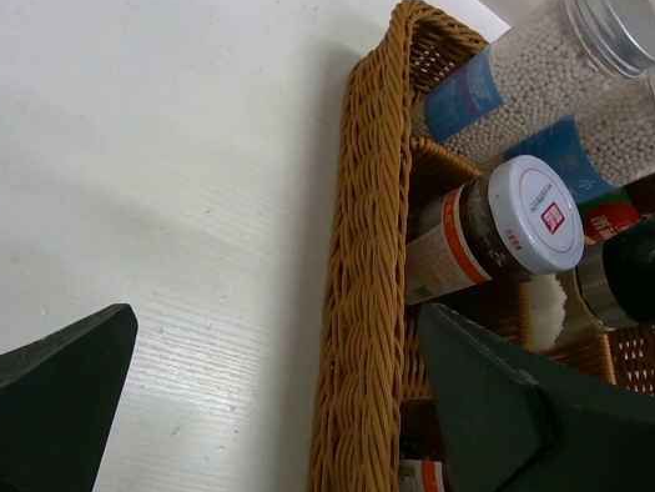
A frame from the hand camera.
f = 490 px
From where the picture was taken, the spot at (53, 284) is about 20 cm away.
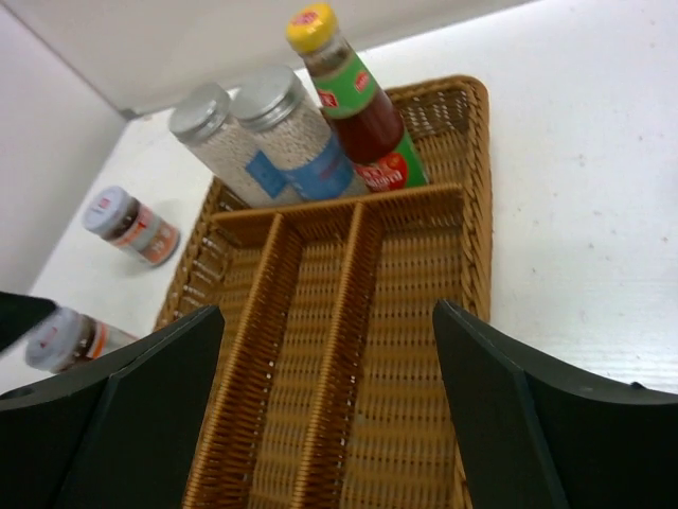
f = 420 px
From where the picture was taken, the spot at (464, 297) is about 27 cm away.
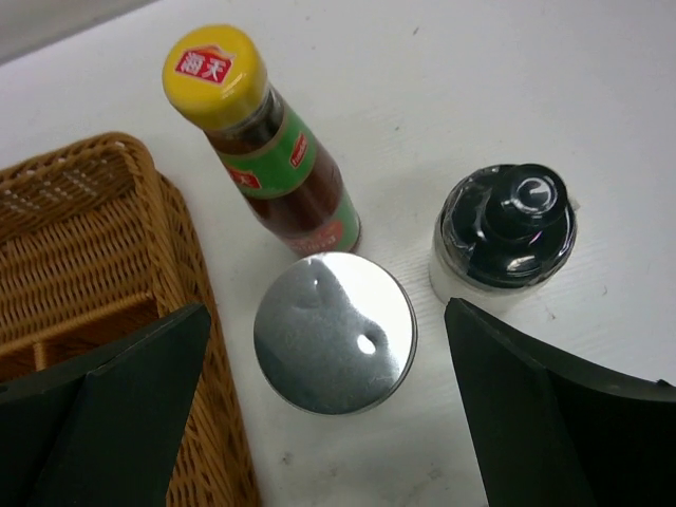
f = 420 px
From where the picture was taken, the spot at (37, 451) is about 7 cm away.
